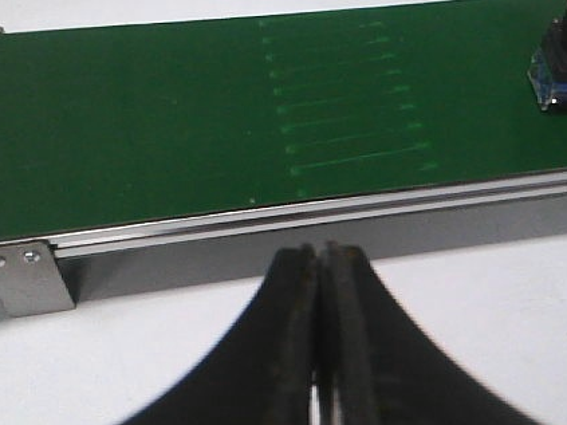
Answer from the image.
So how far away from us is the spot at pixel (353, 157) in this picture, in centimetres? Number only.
35.2

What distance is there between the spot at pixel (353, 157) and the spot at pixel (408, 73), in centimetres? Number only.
7.6

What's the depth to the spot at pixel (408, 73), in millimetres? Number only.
389

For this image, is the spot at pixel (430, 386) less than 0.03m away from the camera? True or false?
false

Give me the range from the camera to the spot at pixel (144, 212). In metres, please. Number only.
0.330

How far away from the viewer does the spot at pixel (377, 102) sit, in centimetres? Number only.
37.5

